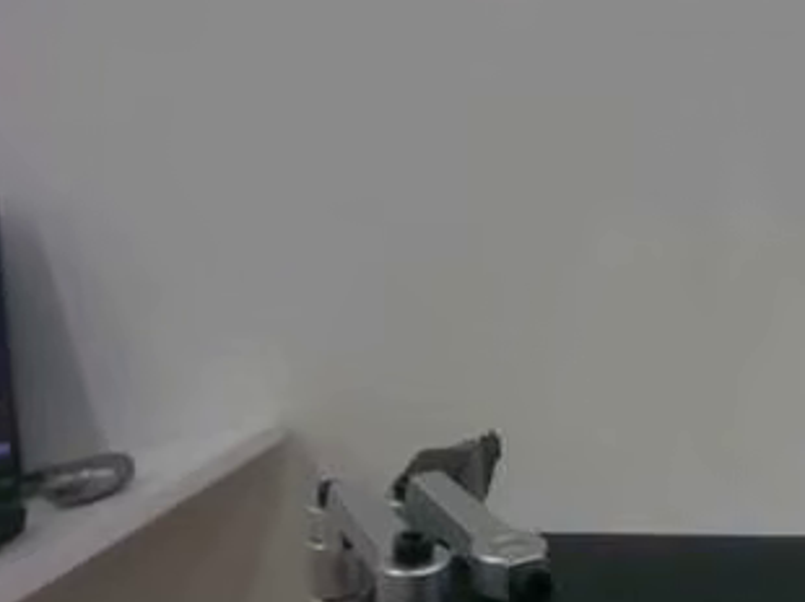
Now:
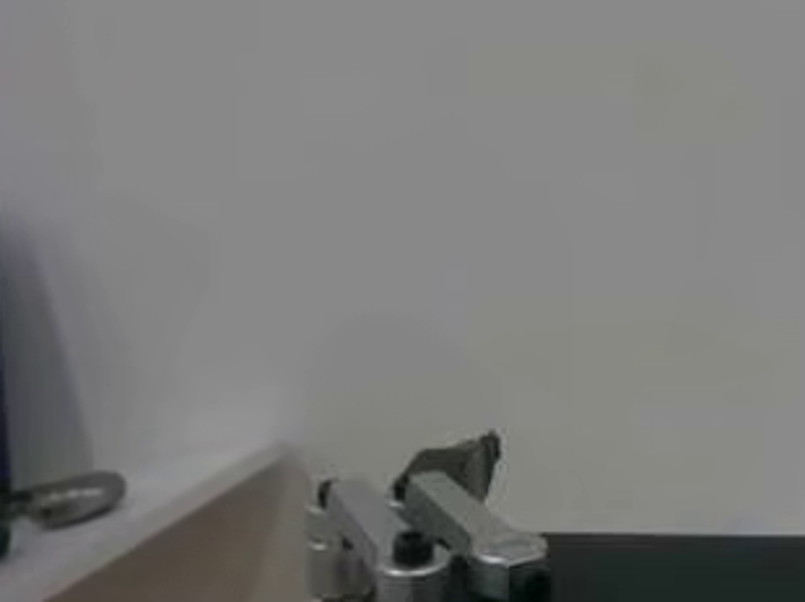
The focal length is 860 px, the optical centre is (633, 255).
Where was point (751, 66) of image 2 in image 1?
[738, 55]
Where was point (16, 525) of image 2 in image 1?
[32, 504]
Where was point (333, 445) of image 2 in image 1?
[338, 428]
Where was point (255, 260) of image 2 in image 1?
[256, 248]
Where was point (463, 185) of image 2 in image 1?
[458, 173]
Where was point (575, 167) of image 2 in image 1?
[566, 155]
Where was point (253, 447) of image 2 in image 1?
[257, 429]
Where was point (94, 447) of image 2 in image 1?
[104, 429]
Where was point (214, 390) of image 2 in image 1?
[218, 374]
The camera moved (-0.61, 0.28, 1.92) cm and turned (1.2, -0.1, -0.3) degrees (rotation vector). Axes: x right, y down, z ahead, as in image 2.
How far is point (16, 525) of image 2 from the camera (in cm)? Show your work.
In image 1: (32, 504)
Lens distortion: too large to triangulate
Depth by eye ≈ 55.0 cm
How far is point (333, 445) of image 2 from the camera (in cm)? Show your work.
In image 1: (338, 428)
Lens distortion: small
Corrected for the turn = (338, 428) rotated by (-1.2, 0.1, 0.3) degrees = (337, 445)
Shift in x = 337 − 333 = 4 px, too small to triangulate
Depth by eye ≈ 69.9 cm
